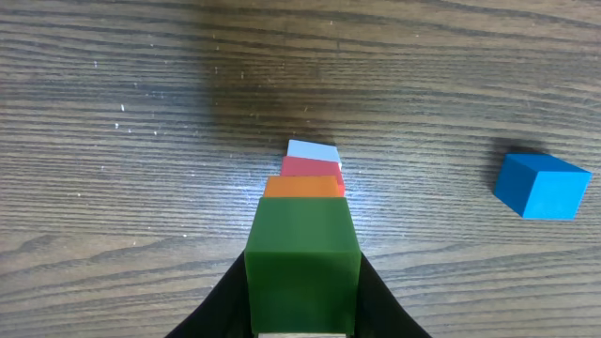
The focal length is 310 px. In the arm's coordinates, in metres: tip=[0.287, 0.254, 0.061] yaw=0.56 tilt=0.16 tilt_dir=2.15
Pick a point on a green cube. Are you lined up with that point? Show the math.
Green cube: pixel (301, 253)
Going straight down, the gripper lands at: (300, 266)
Offset right in the picture ≈ 0.001 m
Offset up in the picture ≈ 0.020 m
Picture right, in the arm's axes = (cos(yaw), sin(yaw)) = (cos(0.56), sin(0.56)) = (0.847, 0.531)
Picture up, in the arm's axes = (-sin(yaw), cos(yaw)) = (-0.531, 0.847)
Move = offset right * picture right + offset up * picture up = 0.001 * (0.847, 0.531) + 0.020 * (-0.531, 0.847) = (-0.010, 0.017) m
Goal = tip + move = (0.287, 0.254) + (-0.010, 0.017) = (0.277, 0.271) m
Length of the move = sqrt((-0.010)^2 + 0.017^2) = 0.01972 m
Lined up (within 0.02 m)? 0.01972 < 0.02, so yes
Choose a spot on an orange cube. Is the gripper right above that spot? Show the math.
Orange cube: pixel (285, 186)
Going straight down, the gripper lands at: (300, 266)
Offset right in the picture ≈ -0.005 m
Offset up in the picture ≈ 0.023 m
Picture right, in the arm's axes = (cos(yaw), sin(yaw)) = (cos(0.56), sin(0.56)) = (0.847, 0.531)
Picture up, in the arm's axes = (-sin(yaw), cos(yaw)) = (-0.531, 0.847)
Move = offset right * picture right + offset up * picture up = -0.005 * (0.847, 0.531) + 0.023 * (-0.531, 0.847) = (-0.016, 0.017) m
Goal = tip + move = (0.287, 0.254) + (-0.016, 0.017) = (0.271, 0.271) m
Length of the move = sqrt((-0.016)^2 + 0.017^2) = 0.023 m
Lined up (within 0.02 m)? 0.023 >= 0.02, so no
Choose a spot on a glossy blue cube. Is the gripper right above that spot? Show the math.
Glossy blue cube: pixel (541, 183)
Going straight down, the gripper lands at: (300, 266)
Offset right in the picture ≈ 0.115 m
Offset up in the picture ≈ 0.010 m
Picture right, in the arm's axes = (cos(yaw), sin(yaw)) = (cos(0.56), sin(0.56)) = (0.847, 0.531)
Picture up, in the arm's axes = (-sin(yaw), cos(yaw)) = (-0.531, 0.847)
Move = offset right * picture right + offset up * picture up = 0.115 * (0.847, 0.531) + 0.010 * (-0.531, 0.847) = (0.092, 0.070) m
Goal = tip + move = (0.287, 0.254) + (0.092, 0.070) = (0.379, 0.324) m
Length of the move = sqrt(0.092^2 + 0.070^2) = 0.116 m
Lined up (within 0.02 m)? 0.116 >= 0.02, so no
